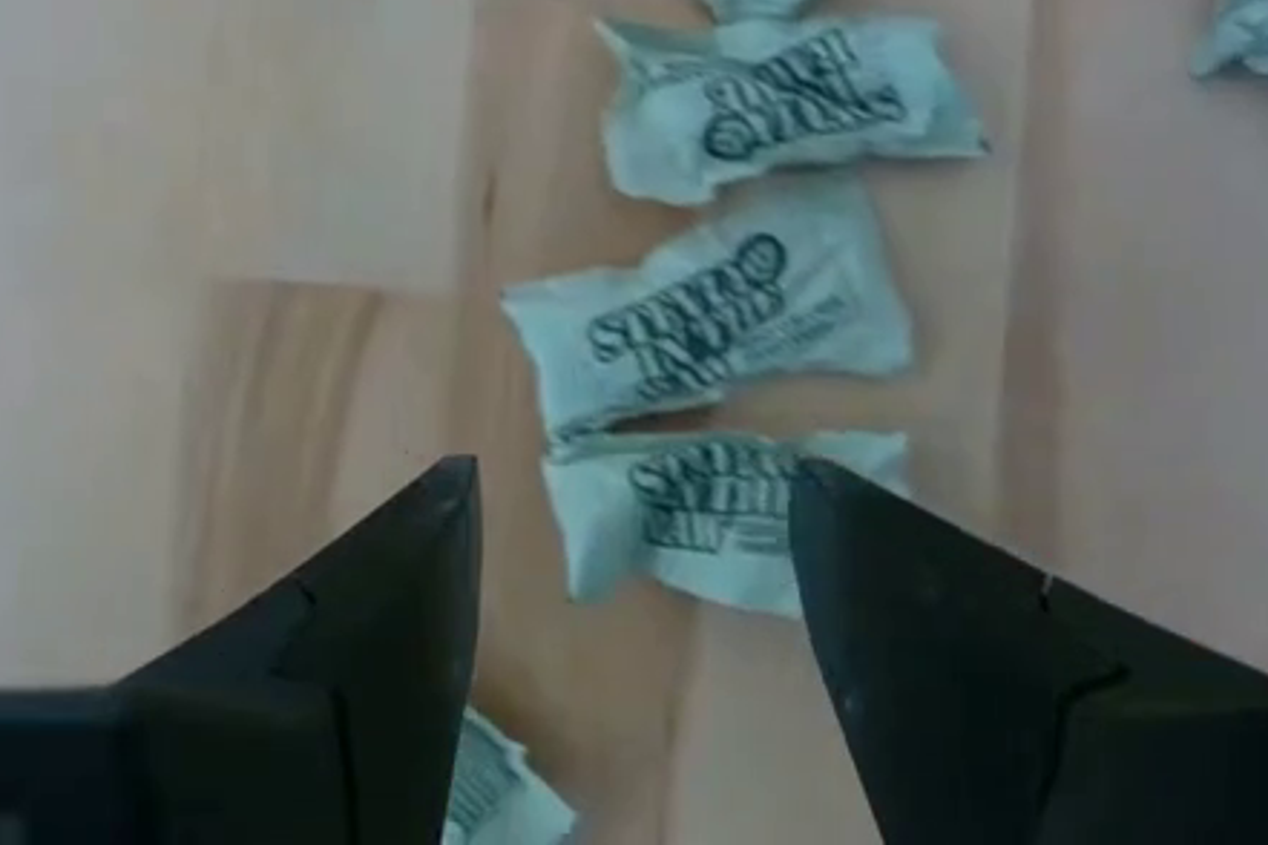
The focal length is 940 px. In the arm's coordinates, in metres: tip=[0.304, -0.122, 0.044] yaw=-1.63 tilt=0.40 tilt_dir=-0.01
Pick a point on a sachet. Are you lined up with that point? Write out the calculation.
Sachet: pixel (705, 510)
Going straight down, the gripper lands at: (626, 478)
Error right in the image ≈ 0.012 m
Error up in the image ≈ -0.004 m
Image right, in the arm's axes = (cos(yaw), sin(yaw)) = (cos(-1.63), sin(-1.63)) = (-0.059, -0.998)
Image up, in the arm's axes = (-sin(yaw), cos(yaw)) = (0.998, -0.059)
Move = error right · image right + error up · image up = 0.012 · (-0.059, -0.998) + (-0.004) · (0.998, -0.059) = (-0.005, -0.012) m
Goal = tip + move = (0.304, -0.122) + (-0.005, -0.012) = (0.299, -0.134) m
Distance to move = √((-0.005)² + (-0.012)²) = 0.013 m
Lined up (within 0.02 m)? 0.013 < 0.02, so yes
